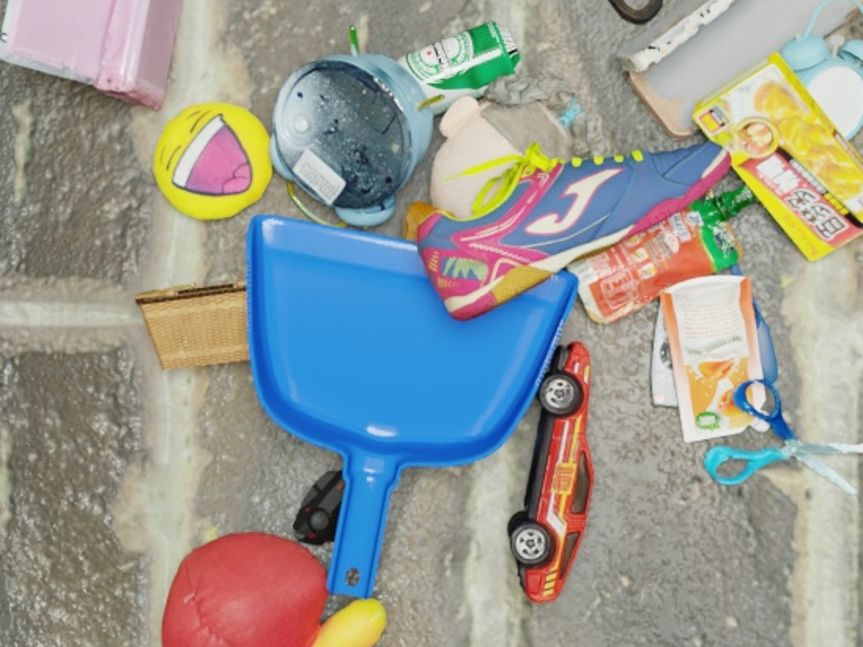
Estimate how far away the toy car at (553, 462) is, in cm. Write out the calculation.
Opposite edges: (586, 347), (530, 600)
Physical span across the line of sight ≈ 19.2 cm
Apparent span = √((586 - 530)² + (600 - 347)²) = 259 px
Focal length ≈ 1450 px
Distance = focal length × physical span / apparent span = 1450 × 19.2 / 259 = 107.5 cm
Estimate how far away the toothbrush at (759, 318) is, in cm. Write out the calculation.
Opposite edges: (735, 260), (774, 382)
Physical span across the line of sight ≈ 9.8 cm
Apparent span = √((774 - 735)² + (382 - 260)²) = 128 px
Distance = focal length × physical span / apparent span = 1450 × 9.8 / 128 = 111.0 cm
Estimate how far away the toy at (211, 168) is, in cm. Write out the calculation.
Opposite edges: (152, 162), (271, 162)
Physical span across the line of sight ≈ 9.3 cm
Apparent span = 271 - 152 = 119 px
Distance = focal length × physical span / apparent span = 1450 × 9.3 / 119 = 113.3 cm
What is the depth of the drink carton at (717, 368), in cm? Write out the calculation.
Opposite edges: (702, 277), (729, 436)
Physical span across the line of sight ≈ 12.1 cm
Apparent span = √((729 - 702)² + (436 - 277)²) = 161 px
Distance = focal length × physical span / apparent span = 1450 × 12.1 / 161 = 109.0 cm
